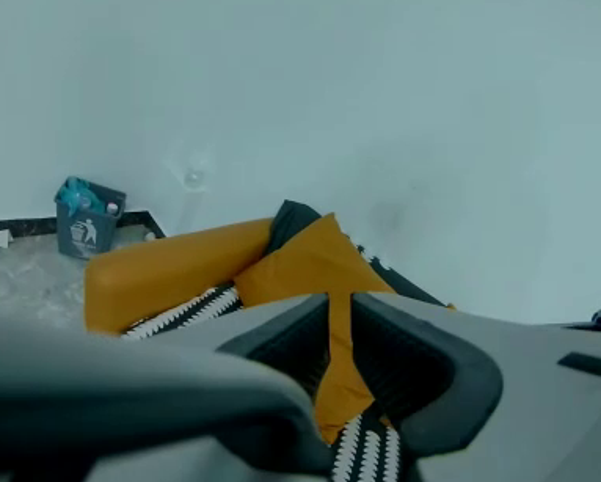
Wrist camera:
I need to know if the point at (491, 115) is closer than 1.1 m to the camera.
Yes

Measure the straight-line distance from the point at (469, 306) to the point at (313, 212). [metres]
Around 0.639 m, point to point.

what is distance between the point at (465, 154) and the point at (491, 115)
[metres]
It comes to 0.161 m.

